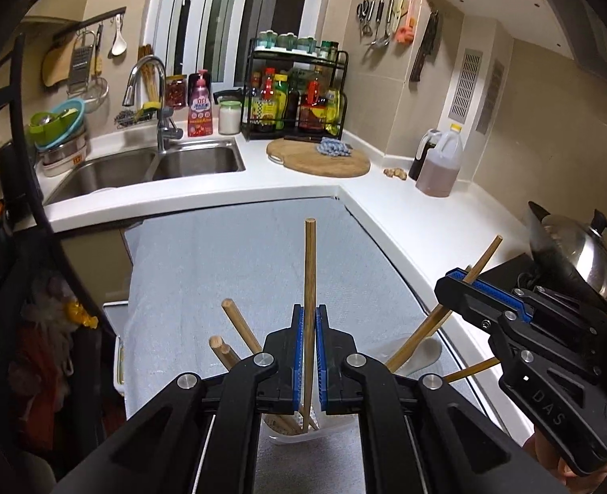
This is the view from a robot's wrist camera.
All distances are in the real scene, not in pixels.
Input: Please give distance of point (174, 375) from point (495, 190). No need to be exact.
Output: 41 inches
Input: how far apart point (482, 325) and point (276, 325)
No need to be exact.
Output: 12 inches
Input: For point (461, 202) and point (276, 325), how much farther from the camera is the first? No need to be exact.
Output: 14 inches
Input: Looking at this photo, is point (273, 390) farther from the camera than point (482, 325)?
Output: no
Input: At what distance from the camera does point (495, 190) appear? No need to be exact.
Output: 27 inches
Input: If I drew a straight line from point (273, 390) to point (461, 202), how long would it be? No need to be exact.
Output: 34 inches
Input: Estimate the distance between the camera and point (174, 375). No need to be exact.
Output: 10 inches
